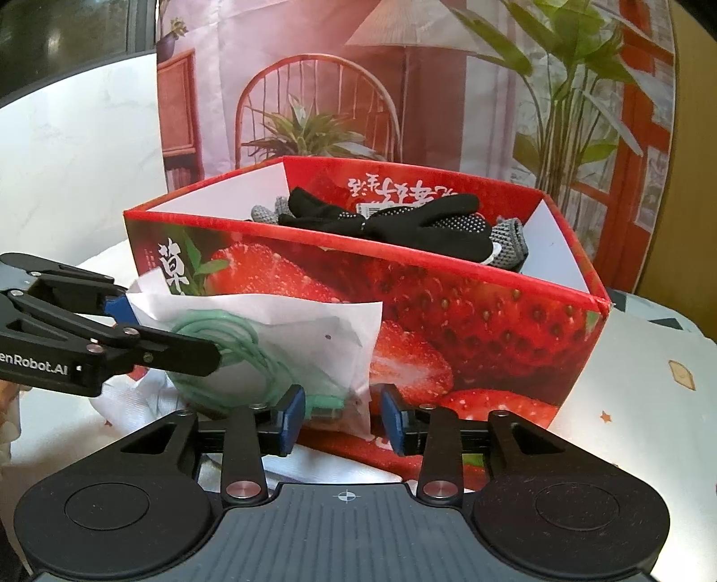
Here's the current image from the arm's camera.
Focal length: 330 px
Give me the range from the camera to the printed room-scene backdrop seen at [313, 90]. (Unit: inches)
Around 22.0 in.
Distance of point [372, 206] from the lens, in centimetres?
I'd say 35.3 cm.
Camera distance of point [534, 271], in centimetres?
20.5 cm, roughly.
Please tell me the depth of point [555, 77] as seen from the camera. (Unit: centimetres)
Maybe 35.5 cm.
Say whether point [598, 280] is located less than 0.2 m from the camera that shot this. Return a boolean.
True
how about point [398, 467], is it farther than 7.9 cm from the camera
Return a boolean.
True
